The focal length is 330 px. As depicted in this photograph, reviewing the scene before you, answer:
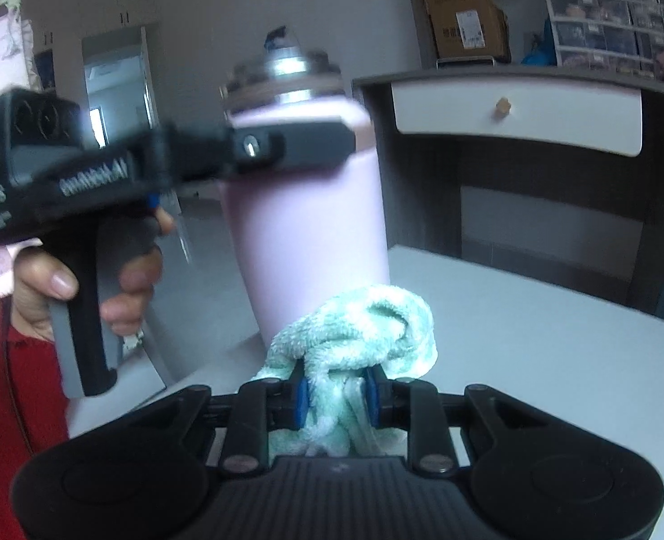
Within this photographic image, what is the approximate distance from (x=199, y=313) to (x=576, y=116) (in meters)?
1.68

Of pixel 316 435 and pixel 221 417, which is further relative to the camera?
pixel 316 435

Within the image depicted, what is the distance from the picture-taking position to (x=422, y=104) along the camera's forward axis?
27.22 inches

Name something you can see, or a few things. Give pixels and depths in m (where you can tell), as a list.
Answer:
- red sleeve (19, 411)
- white table (544, 326): 0.231 m
- bunched mint-green towel (356, 336): 0.114 m

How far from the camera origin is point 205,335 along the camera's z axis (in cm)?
142.3

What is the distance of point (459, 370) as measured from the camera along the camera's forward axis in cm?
21.1

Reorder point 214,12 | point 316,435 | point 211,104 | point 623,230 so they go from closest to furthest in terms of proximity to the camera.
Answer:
point 316,435, point 623,230, point 214,12, point 211,104

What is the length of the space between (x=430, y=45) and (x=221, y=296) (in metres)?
1.49

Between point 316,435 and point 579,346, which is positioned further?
point 579,346

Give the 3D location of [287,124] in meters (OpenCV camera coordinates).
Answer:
(-0.015, -0.050, 0.107)

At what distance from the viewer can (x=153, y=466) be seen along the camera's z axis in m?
0.05

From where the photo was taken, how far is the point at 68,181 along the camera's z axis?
78 mm

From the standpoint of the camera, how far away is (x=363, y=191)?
5.74 inches

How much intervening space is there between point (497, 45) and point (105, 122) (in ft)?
13.29

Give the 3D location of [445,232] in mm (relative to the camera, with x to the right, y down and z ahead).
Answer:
(451, -152, 1290)

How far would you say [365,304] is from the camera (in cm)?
12.0

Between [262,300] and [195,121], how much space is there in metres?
3.01

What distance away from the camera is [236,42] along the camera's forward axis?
1839 millimetres
